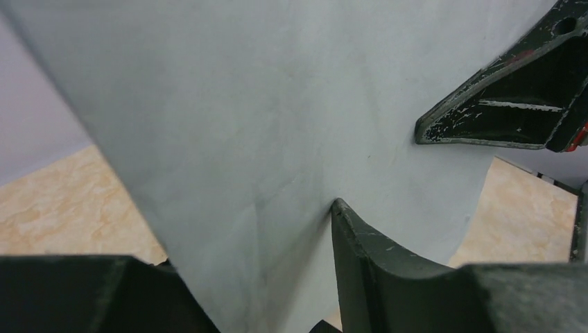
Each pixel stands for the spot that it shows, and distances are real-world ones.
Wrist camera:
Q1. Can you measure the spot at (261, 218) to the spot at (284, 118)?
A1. Approx. 37 millimeters

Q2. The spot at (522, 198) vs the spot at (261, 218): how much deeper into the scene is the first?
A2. Approx. 411 millimeters

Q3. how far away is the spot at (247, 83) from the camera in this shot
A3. Approx. 87 millimeters

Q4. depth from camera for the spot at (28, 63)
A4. Approx. 404 millimeters

